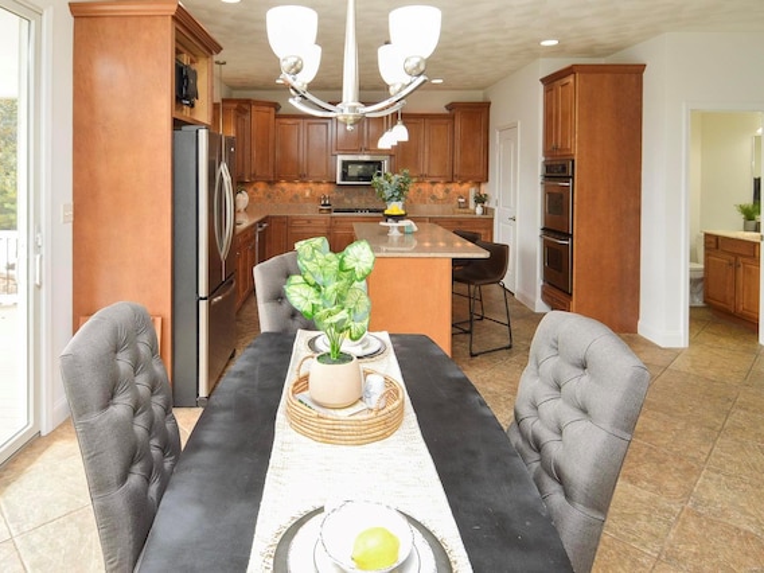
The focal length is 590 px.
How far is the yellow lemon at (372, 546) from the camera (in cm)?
85.3
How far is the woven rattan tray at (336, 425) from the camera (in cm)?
136.8
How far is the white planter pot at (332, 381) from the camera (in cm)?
141.2
